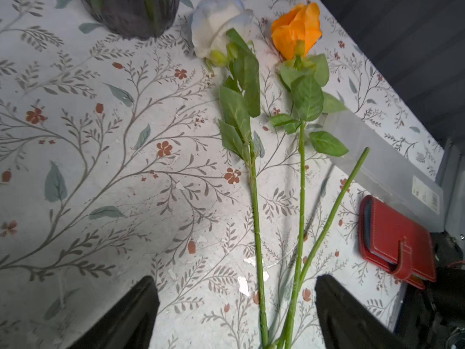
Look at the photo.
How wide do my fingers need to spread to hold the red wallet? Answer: 11.0 centimetres
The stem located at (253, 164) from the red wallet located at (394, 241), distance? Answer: 19.7 centimetres
